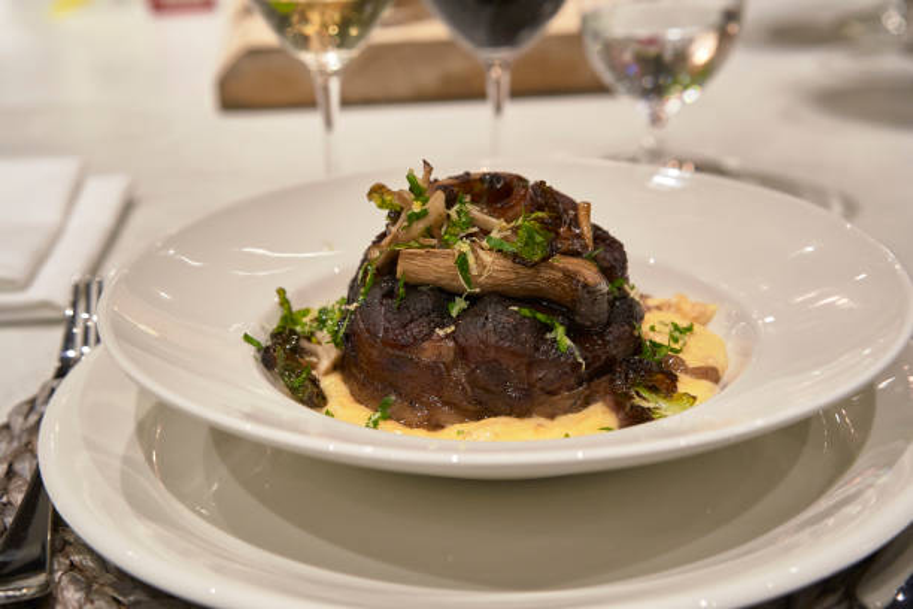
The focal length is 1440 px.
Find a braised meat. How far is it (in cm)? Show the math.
Pixel: (497, 326)
Edges: (345, 347), (640, 308)
Span in pixels = √((640 − 345)² + (347 − 308)²) = 298 px
Physical span ≈ 9.2 cm
Depth = focal length × physical span / span in pixels = 1440 × 9.2 / 298 = 44.5 cm
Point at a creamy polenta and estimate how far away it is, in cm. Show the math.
Pixel: (572, 423)
Edges: (327, 414), (724, 348)
Span in pixels = √((724 − 327)² + (414 − 348)²) = 402 px
Physical span ≈ 12.8 cm
Depth = focal length × physical span / span in pixels = 1440 × 12.8 / 402 = 45.9 cm
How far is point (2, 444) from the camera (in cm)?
45.6
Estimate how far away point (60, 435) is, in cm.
42.3
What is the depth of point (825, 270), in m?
0.46
